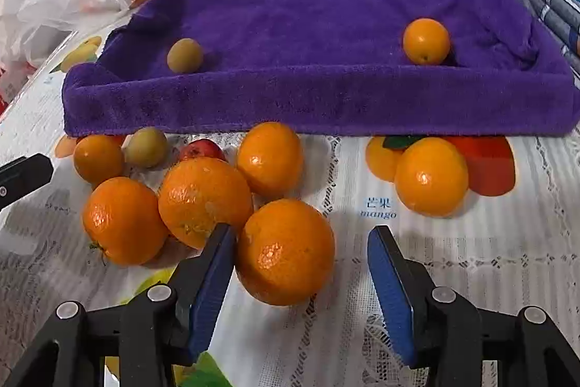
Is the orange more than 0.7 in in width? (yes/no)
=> Yes
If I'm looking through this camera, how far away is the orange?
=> 3.8 in
